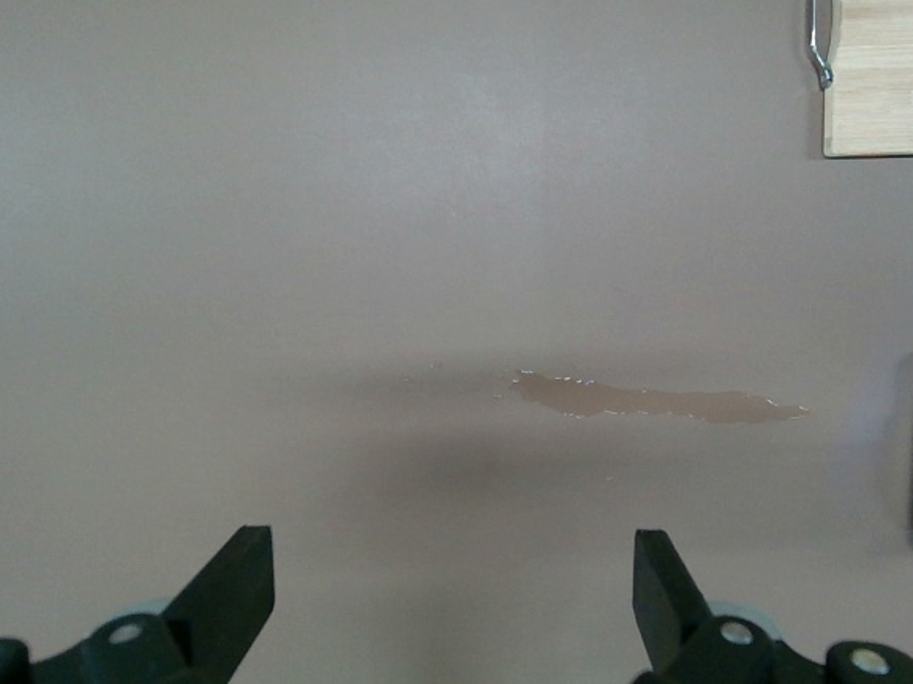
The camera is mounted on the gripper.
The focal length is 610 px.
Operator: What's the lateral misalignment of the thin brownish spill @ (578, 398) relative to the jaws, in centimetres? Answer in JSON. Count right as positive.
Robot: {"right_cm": 8.9}
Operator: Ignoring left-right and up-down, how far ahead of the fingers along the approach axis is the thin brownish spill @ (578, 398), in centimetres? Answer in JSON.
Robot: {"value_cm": 41.4}
